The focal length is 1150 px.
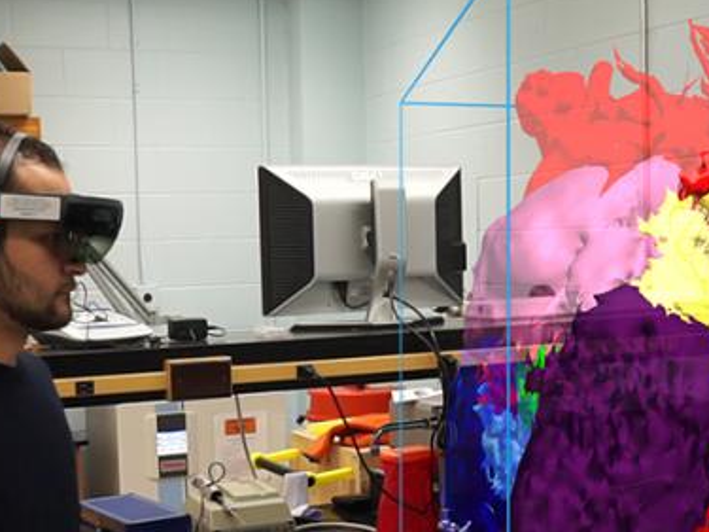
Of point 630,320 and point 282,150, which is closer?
point 630,320

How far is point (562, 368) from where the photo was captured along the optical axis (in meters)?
1.26

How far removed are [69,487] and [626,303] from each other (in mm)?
781

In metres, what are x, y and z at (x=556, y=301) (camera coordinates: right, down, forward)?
(0.22, 0.04, 1.24)

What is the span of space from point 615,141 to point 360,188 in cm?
129

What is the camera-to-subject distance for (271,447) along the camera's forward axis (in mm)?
3919

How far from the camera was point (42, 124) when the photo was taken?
551 centimetres

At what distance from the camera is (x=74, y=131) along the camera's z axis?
563cm

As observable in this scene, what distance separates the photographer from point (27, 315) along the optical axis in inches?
60.7

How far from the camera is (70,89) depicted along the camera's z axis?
18.5ft

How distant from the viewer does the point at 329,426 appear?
9.51 feet

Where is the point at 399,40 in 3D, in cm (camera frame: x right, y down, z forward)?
(22, -110, 574)

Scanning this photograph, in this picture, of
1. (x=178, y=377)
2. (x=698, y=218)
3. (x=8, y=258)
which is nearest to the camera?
(x=698, y=218)

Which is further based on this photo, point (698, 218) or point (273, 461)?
point (273, 461)

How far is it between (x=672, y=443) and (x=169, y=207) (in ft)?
15.7

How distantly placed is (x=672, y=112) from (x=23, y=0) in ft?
15.9

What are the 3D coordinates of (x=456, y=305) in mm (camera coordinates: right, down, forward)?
(176, 70, 1996)

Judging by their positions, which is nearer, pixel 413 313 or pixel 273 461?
pixel 413 313

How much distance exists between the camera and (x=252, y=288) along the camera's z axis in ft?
19.9

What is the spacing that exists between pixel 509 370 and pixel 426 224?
1091 mm

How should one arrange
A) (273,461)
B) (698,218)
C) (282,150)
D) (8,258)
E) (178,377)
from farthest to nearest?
(282,150) → (273,461) → (178,377) → (8,258) → (698,218)

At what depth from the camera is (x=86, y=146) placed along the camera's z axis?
5.65 metres

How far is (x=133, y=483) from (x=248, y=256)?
2.48 meters
